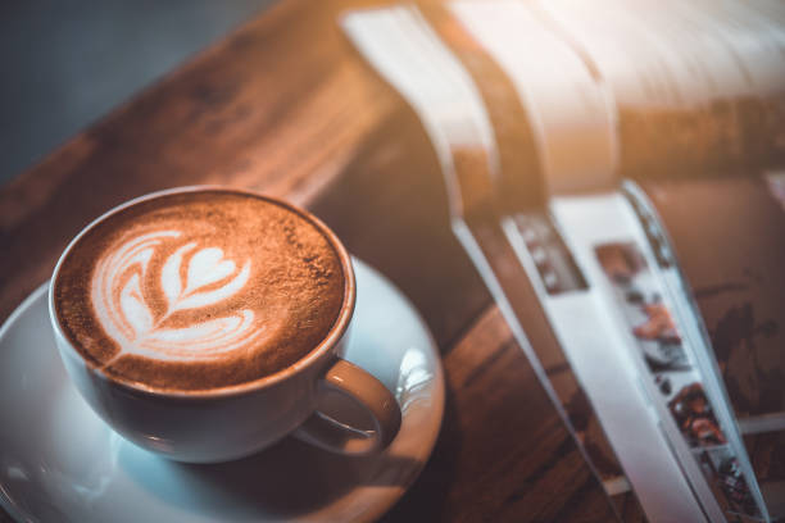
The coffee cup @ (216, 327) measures 9.1 cm across.
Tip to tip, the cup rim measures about 9.8 cm.
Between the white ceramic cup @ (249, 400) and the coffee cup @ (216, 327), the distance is 3.1 cm.
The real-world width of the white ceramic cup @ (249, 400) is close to 10.2 cm.
